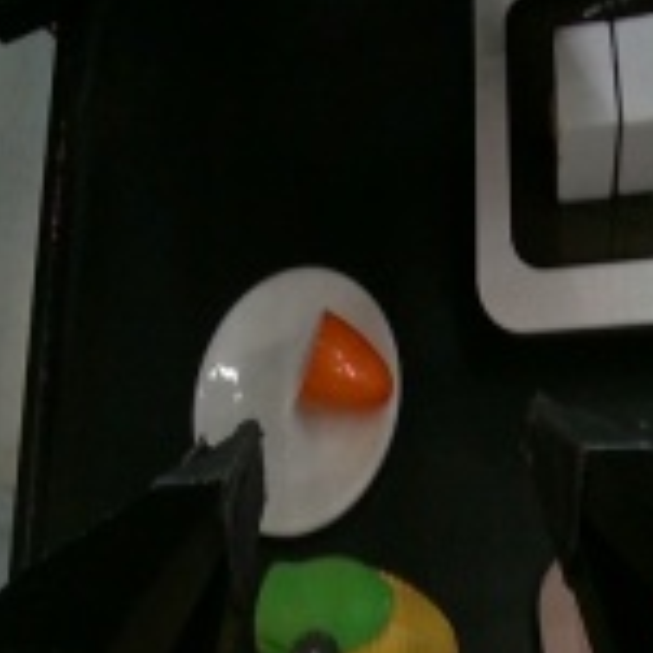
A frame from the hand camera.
nearer the camera? pixel x=227, y=577 or pixel x=101, y=205
Answer:
pixel x=227, y=577
Range to pixel x=620, y=101? Use centimeters. Leave out the unit.
Answer:
24.4
Is pixel x=270, y=594 further back in the scene than pixel x=421, y=92?
Answer:
Nope.
Estimate depth: pixel x=166, y=369. Use centimeters. Leave out the unit.
Answer:
34.4
